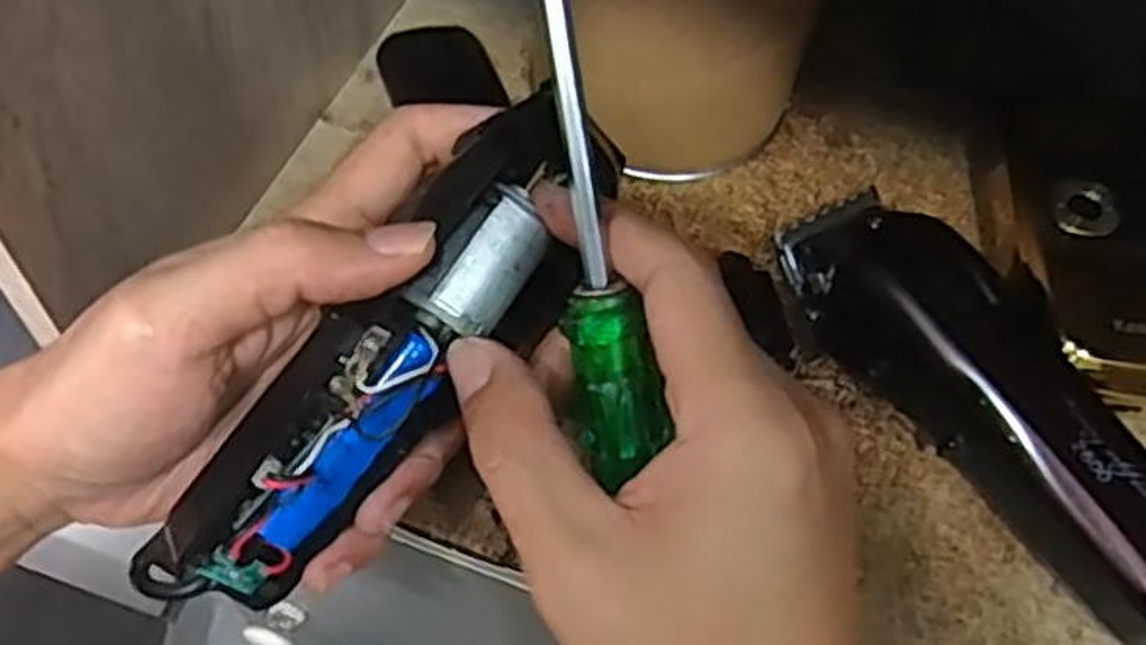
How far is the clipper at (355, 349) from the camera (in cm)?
27.4
